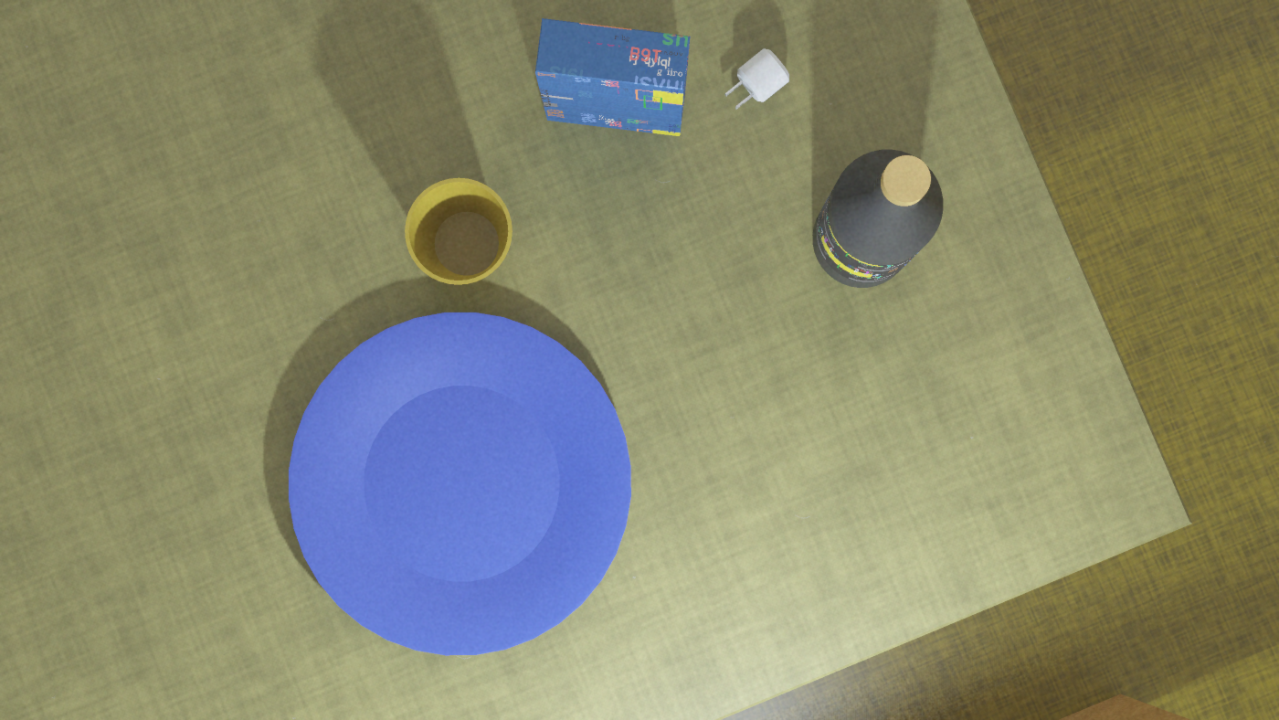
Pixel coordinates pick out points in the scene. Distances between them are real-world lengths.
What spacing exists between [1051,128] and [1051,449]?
78.6 centimetres

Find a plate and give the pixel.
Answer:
[459, 483]

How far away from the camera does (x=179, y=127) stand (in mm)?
1729

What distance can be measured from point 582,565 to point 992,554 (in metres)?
0.311

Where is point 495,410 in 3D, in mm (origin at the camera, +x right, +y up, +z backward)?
(-109, -38, -1709)

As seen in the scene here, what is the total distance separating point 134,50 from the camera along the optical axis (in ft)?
5.689

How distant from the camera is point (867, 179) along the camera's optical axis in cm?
149.7

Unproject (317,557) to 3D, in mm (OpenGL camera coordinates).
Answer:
(-241, -148, -1687)

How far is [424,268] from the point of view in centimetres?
164.3

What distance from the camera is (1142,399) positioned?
7.861 ft

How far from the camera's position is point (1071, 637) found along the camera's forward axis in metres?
2.378

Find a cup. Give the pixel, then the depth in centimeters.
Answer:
(458, 231), 171.9 centimeters

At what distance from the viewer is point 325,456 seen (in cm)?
169.8

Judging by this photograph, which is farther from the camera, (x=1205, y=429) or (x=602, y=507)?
(x=1205, y=429)

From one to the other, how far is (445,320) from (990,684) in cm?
93.0

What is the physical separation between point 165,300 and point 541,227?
0.292 metres

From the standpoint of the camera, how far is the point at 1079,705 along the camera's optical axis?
2.373 meters

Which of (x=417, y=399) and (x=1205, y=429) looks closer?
(x=417, y=399)
